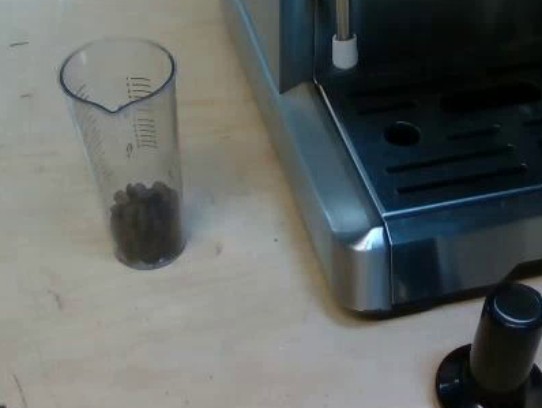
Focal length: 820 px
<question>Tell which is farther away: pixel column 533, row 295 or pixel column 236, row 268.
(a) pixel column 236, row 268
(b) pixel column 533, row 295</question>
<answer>(a) pixel column 236, row 268</answer>
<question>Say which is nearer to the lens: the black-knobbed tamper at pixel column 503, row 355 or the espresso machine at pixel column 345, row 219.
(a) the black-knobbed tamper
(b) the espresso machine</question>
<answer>(a) the black-knobbed tamper</answer>
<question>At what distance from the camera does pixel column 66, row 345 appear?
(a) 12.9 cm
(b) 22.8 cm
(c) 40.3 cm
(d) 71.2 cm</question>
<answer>(c) 40.3 cm</answer>
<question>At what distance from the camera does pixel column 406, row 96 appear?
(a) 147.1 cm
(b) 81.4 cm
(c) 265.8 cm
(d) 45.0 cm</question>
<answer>(d) 45.0 cm</answer>
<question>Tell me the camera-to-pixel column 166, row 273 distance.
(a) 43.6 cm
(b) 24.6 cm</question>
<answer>(a) 43.6 cm</answer>
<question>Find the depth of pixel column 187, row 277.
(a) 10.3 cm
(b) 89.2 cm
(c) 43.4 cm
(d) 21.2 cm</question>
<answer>(c) 43.4 cm</answer>
